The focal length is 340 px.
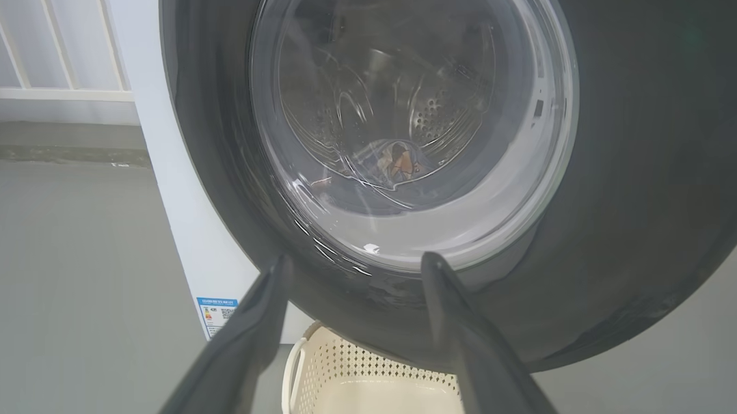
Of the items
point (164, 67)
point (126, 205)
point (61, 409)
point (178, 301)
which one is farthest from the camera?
point (126, 205)

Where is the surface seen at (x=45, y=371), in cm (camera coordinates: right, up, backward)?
(-54.9, -28.0, -52.5)

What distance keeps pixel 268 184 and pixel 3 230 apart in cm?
95.3

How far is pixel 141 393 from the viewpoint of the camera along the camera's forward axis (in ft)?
1.682

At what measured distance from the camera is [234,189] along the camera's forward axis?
0.384 m

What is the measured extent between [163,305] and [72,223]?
1.485 feet

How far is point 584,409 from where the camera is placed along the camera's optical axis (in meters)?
0.532

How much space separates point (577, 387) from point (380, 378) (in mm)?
342

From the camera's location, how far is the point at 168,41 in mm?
297

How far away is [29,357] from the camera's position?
54.2 cm

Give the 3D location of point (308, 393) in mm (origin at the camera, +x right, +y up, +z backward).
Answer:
(-87, -272, -476)

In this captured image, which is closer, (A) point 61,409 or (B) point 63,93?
(A) point 61,409

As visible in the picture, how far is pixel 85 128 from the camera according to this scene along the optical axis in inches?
44.32

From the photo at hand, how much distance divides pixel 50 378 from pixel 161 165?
1.467 ft

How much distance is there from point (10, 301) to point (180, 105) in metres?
0.693

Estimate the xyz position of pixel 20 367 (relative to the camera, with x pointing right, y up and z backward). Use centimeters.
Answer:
(-59.8, -27.6, -52.6)

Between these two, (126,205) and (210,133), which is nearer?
(210,133)

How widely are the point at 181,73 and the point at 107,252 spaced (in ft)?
2.274

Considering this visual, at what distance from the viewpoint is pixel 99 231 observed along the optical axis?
836mm

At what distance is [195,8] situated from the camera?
0.286m

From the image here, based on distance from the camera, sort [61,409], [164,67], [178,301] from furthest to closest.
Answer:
[178,301]
[61,409]
[164,67]

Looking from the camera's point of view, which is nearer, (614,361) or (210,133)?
(210,133)

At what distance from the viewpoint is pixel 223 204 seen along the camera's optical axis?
391mm
